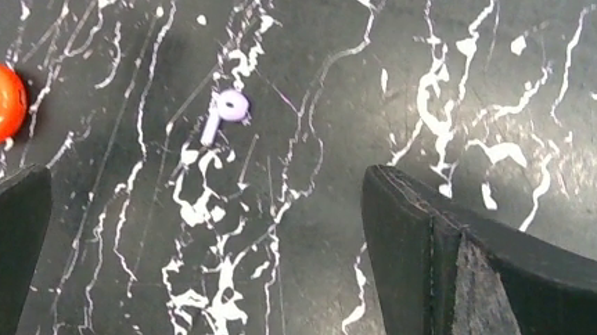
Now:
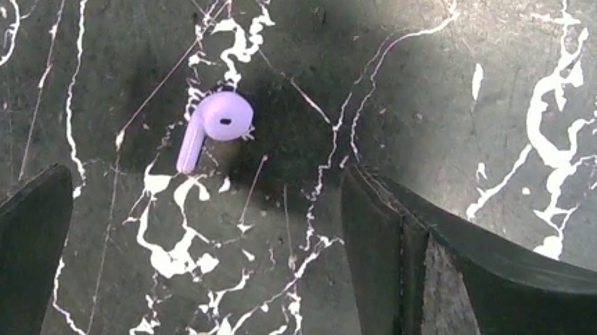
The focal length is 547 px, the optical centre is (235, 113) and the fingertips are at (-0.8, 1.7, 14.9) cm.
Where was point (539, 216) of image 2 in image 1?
[433, 170]
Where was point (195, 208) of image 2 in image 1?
[212, 173]
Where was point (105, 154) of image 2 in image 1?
[159, 138]
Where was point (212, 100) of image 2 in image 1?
[223, 94]
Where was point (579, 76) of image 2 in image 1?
[446, 74]
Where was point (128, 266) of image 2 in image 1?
[166, 218]
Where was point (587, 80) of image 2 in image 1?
[452, 77]
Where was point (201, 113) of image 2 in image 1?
[217, 102]
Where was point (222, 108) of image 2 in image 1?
[228, 97]
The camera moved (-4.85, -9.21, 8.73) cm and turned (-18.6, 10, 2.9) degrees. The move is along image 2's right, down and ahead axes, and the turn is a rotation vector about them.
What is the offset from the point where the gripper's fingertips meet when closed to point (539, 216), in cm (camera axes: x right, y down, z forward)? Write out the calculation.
In image 1: (433, 170)
Lens distortion: small
Without the rotation = (433, 170) rotated by (18.6, -10, -2.9) degrees = (331, -16)
Shift in y = -16 - 216 = -232 px
Pixels from centre = -16 - 113 = -129 px
Depth = (focal length * move down - pixels from centre * move ahead) / shift = (547 * (-9.21) - (-129) * 8.73) / (-232) = (-5037.87 - (-1126.17)) / (-232) = -3911.7 / (-232) = 16.9 cm
Right of the camera = (x - centre x) * depth / focal length = (539 - 235) * 16.9 / 547 = 9.4 cm
Down from the camera = (y - centre y) * depth / focal length = (216 - 113) * 16.9 / 547 = 3.2 cm
Offset = (right, down, depth) - fingertips = (9.4, 3.2, 16.9) - (-0.8, 1.7, 14.9) = (10.2, 1.5, 2.0) cm
Between the fingers? no
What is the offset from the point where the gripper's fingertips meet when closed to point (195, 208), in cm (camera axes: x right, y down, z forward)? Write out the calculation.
In image 1: (212, 173)
Lens distortion: small
Without the rotation = (212, 173) rotated by (18.6, -10, -2.9) degrees = (111, -4)
Shift in y = -4 - 208 = -212 px
Pixels from centre = -4 - 113 = -117 px
Depth = (focal length * move down - pixels from centre * move ahead) / shift = (547 * (-9.21) - (-117) * 8.73) / (-212) = (-5037.87 - (-1021.41)) / (-212) = -4016.46 / (-212) = 18.9 cm
Right of the camera = (x - centre x) * depth / focal length = (195 - 235) * 18.9 / 547 = -1.4 cm
Down from the camera = (y - centre y) * depth / focal length = (208 - 113) * 18.9 / 547 = 3.3 cm
Offset = (right, down, depth) - fingertips = (-1.4, 3.3, 18.9) - (-0.8, 1.7, 14.9) = (-0.6, 1.6, 4.0) cm
Between the fingers? no
